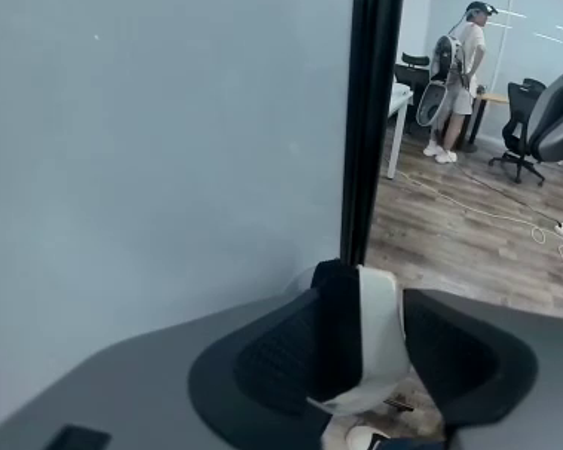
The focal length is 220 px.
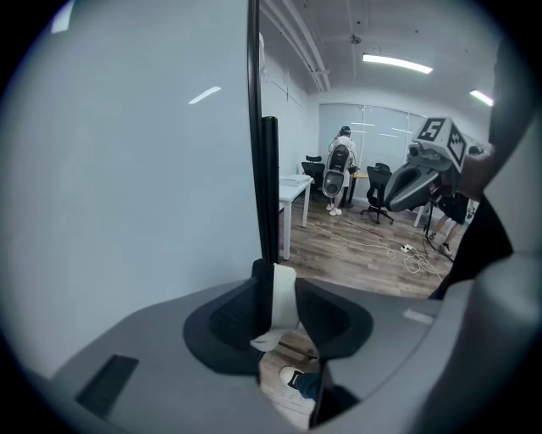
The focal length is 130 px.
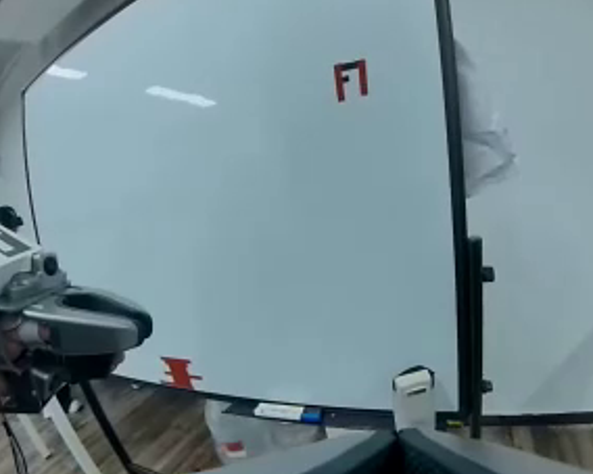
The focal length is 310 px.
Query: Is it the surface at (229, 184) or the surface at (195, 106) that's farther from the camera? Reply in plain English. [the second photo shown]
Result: My answer is the surface at (229, 184).
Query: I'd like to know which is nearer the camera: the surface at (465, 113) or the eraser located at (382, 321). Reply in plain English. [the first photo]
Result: The eraser located at (382, 321), by the look of it.
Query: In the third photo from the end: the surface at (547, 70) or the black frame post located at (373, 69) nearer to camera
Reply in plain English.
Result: The black frame post located at (373, 69) is closer.
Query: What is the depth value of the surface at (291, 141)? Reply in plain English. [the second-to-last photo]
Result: The camera is 2.174 metres from the surface at (291, 141).
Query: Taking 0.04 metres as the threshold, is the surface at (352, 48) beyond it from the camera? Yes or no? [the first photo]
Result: yes
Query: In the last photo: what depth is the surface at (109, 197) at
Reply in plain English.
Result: It's roughly 0.727 metres from the lens.
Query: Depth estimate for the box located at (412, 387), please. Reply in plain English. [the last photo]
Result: It's roughly 0.414 metres from the lens.
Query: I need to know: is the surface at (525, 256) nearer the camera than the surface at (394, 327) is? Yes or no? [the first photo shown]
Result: no
